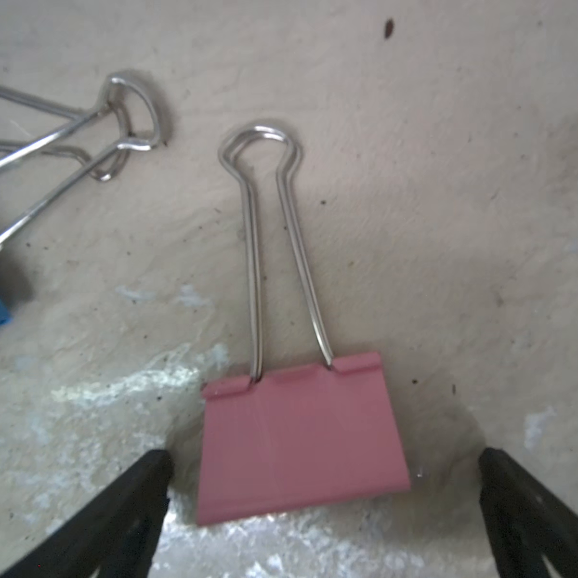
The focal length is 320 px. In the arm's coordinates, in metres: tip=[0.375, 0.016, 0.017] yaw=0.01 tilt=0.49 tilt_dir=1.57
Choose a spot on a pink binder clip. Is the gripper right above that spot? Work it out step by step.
Pink binder clip: pixel (298, 440)
Where the gripper would land: (327, 471)
Error right in the image ≈ -0.008 m
Error up in the image ≈ 0.013 m
Image right, in the arm's axes = (cos(yaw), sin(yaw)) = (cos(0.01), sin(0.01)) = (1.000, 0.010)
Image up, in the arm's axes = (-sin(yaw), cos(yaw)) = (-0.010, 1.000)
Move = error right * image right + error up * image up = -0.008 * (1.000, 0.010) + 0.013 * (-0.010, 1.000) = (-0.008, 0.013) m
New position = tip + move = (0.375, 0.016) + (-0.008, 0.013) = (0.367, 0.029) m
Distance to move = sqrt((-0.008)^2 + 0.013^2) = 0.015 m
Lined up (within 0.02 m)? 0.015 < 0.02, so yes
